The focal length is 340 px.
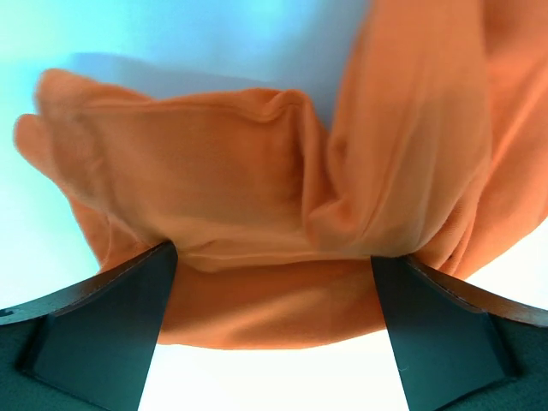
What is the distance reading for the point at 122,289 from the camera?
99 millimetres

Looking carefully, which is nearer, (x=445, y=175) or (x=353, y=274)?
(x=445, y=175)

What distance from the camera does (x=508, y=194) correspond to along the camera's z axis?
0.128m

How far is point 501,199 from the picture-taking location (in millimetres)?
129

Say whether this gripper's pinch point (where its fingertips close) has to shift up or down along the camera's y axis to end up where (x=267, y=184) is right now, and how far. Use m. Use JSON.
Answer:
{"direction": "up", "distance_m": 0.027}

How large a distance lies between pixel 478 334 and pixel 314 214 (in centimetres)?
6.2

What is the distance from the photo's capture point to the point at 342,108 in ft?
0.354

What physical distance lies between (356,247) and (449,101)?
0.056 meters

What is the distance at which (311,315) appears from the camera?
14.9 centimetres

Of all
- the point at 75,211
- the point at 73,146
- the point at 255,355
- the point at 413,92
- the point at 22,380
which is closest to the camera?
the point at 22,380

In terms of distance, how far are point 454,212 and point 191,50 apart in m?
0.110

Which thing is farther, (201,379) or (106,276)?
(201,379)

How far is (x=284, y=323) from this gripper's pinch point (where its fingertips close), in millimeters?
34

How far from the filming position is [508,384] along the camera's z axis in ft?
0.208

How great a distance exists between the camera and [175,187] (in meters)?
0.122

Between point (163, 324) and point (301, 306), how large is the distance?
0.061 meters

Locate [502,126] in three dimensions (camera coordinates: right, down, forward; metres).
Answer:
(0.079, -0.030, 0.116)

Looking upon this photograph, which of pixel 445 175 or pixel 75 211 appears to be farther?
pixel 75 211

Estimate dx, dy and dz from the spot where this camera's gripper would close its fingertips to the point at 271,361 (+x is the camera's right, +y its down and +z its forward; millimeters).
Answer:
(-1, 76, 58)

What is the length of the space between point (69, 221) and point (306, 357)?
15.2 centimetres

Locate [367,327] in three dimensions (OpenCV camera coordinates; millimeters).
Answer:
(41, 52, 149)

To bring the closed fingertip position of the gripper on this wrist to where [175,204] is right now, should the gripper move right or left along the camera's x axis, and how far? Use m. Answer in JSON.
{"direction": "left", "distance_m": 0.036}

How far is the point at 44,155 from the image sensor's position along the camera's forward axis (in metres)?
0.121

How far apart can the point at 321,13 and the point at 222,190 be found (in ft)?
0.228

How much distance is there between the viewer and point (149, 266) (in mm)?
120

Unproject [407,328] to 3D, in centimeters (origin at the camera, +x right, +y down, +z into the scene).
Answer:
(4.3, 3.9, 11.0)

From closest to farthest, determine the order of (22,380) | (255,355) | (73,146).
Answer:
(22,380) < (73,146) < (255,355)
